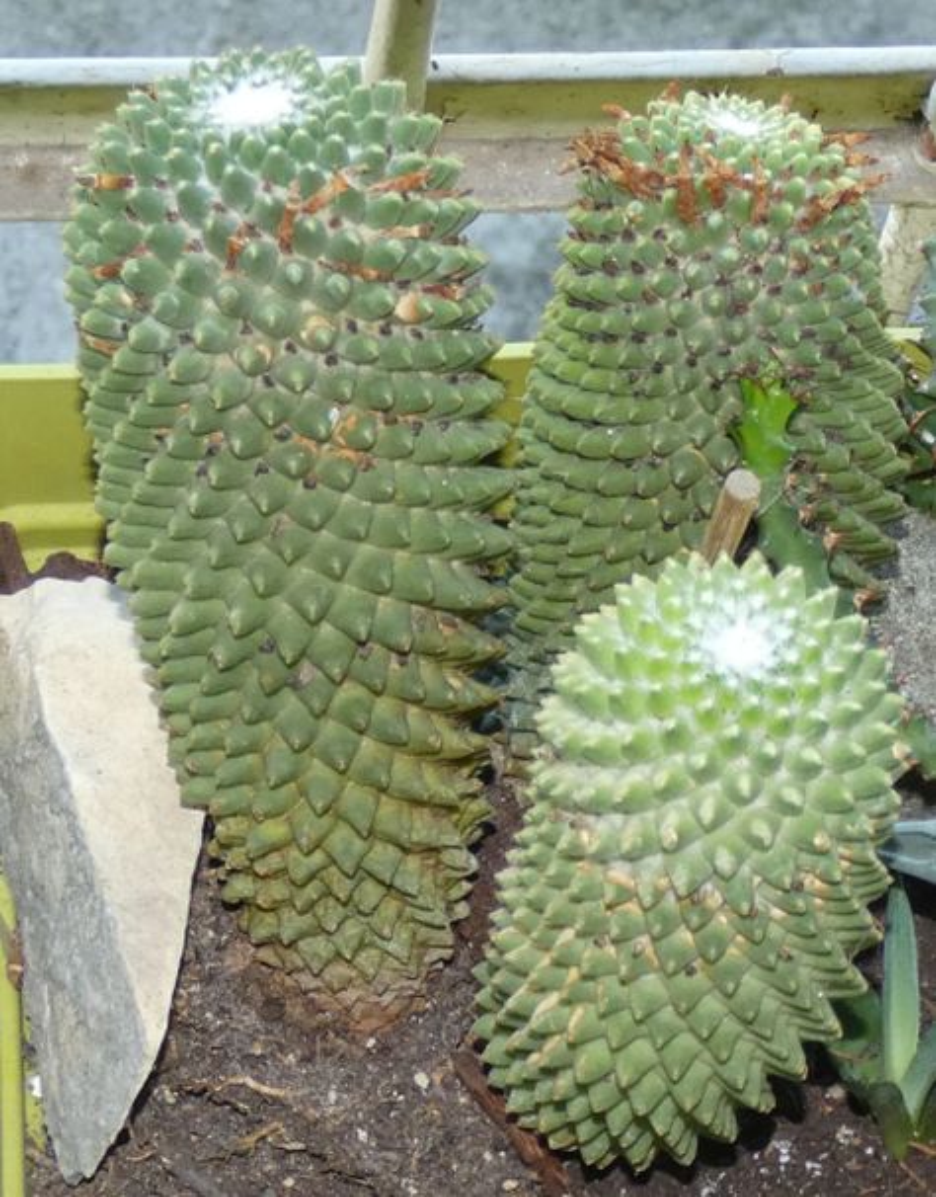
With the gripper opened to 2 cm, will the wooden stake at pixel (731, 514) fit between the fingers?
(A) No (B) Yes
(B) Yes
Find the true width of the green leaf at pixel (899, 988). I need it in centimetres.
0.9 cm.
